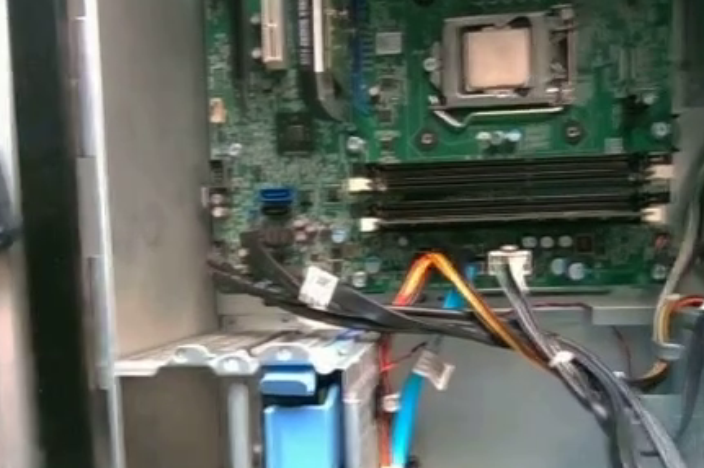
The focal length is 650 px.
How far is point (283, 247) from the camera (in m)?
0.351
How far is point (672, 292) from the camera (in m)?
0.321
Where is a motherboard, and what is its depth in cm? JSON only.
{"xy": [435, 82], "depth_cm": 33.7}
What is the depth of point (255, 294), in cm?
30.8
